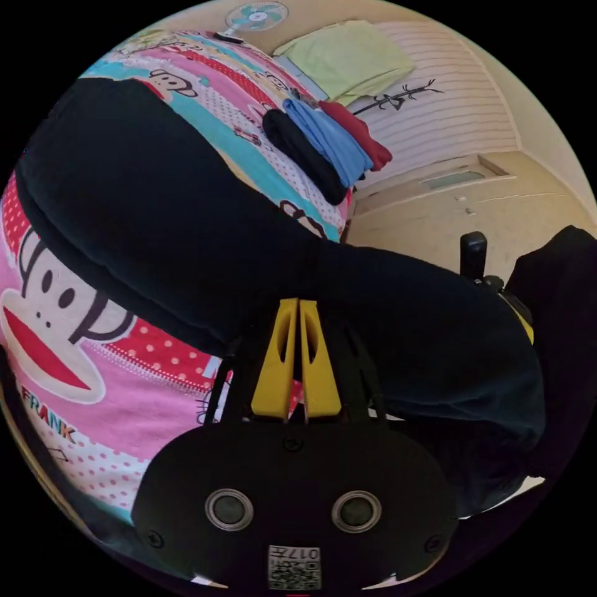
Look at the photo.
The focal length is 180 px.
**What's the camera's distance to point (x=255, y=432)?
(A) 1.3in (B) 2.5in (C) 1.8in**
C

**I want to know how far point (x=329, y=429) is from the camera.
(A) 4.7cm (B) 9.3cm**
A

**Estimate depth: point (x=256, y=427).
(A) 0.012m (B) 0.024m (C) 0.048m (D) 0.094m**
C

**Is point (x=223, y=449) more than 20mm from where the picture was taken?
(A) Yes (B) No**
A

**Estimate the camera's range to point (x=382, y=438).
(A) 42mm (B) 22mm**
A

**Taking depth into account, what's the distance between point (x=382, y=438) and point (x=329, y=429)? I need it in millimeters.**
18mm

